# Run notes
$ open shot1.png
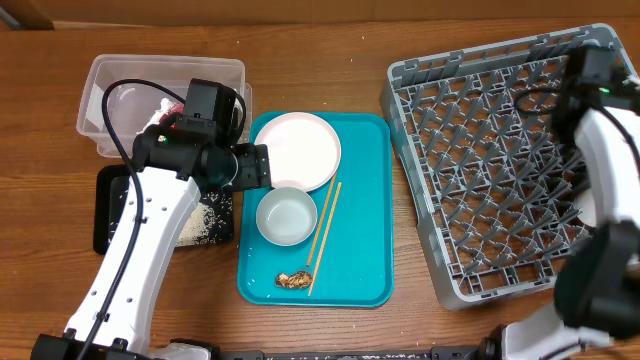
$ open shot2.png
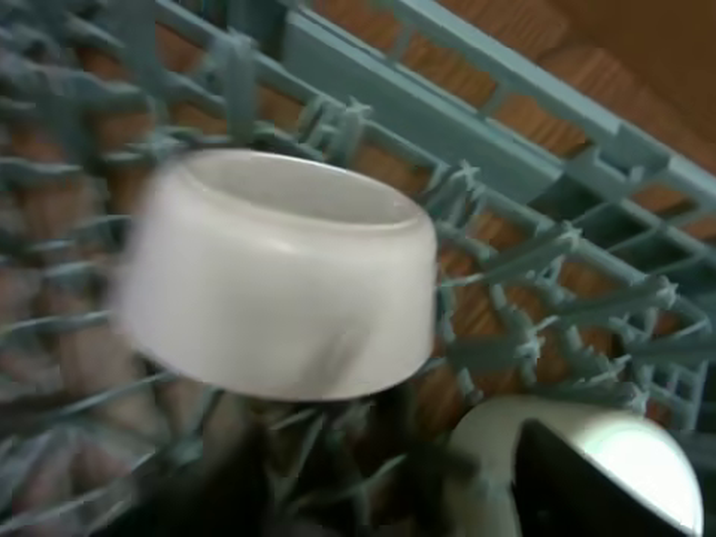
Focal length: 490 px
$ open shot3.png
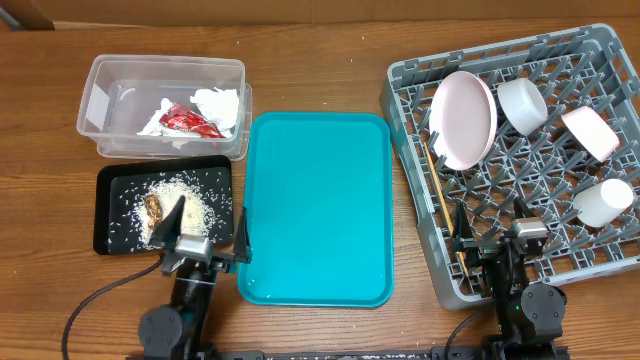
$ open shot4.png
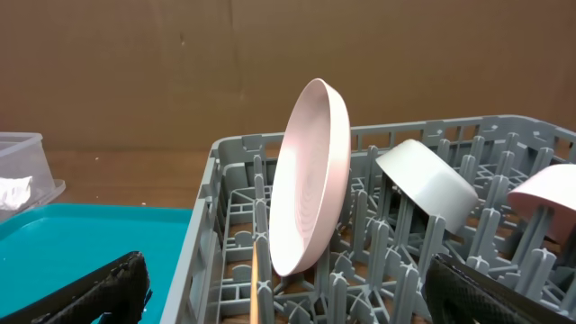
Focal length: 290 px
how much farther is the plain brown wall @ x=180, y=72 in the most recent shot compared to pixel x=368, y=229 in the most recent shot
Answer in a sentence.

The distance from the camera to the plain brown wall @ x=180, y=72 in the most recent shot exceeds that to pixel x=368, y=229 in the most recent shot by 9.2 in.

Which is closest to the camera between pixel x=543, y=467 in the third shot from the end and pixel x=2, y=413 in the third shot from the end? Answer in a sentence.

In the comparison between pixel x=543, y=467 in the third shot from the end and pixel x=2, y=413 in the third shot from the end, the closer to the camera is pixel x=543, y=467 in the third shot from the end.

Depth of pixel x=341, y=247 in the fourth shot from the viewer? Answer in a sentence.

Pixel x=341, y=247 in the fourth shot sits 13.4 in from the camera.

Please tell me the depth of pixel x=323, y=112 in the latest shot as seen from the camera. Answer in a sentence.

Pixel x=323, y=112 in the latest shot lies at roughly 11.9 in from the camera.

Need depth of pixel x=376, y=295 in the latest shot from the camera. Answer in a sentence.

The camera sees pixel x=376, y=295 in the latest shot at a depth of 10.8 in.

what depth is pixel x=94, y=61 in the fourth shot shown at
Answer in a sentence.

From the lens, pixel x=94, y=61 in the fourth shot shown is about 23.0 in away.

